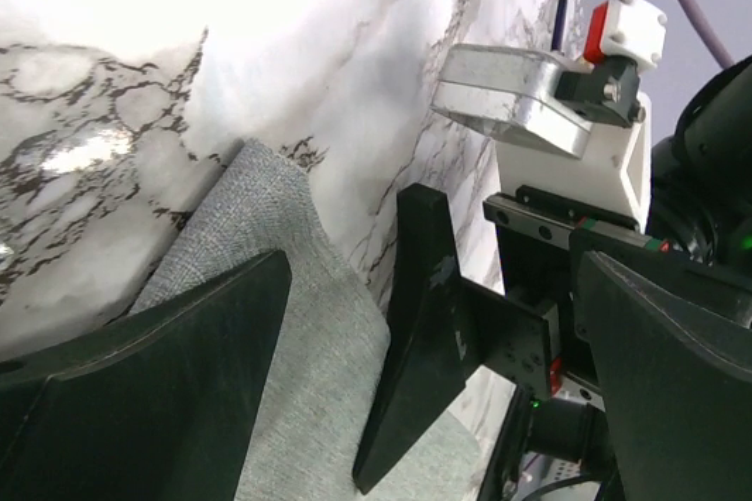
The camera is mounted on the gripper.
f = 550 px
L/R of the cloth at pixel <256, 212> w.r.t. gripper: left
